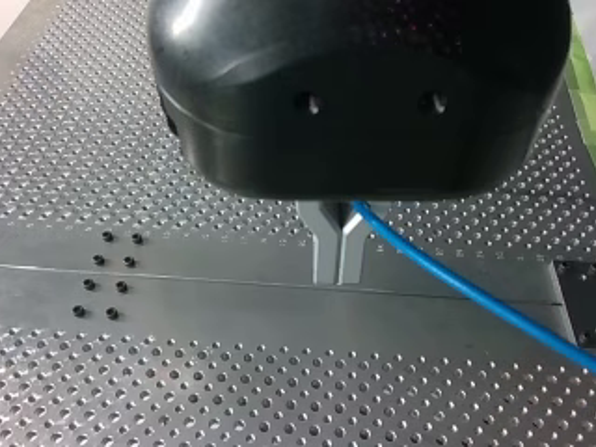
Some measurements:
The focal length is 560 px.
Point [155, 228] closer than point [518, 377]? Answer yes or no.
No.

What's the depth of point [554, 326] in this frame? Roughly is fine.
Approximately 52 cm.

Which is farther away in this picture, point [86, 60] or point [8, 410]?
Point [86, 60].

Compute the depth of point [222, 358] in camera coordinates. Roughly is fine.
Approximately 49 cm.

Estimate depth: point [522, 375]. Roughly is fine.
Approximately 49 cm.

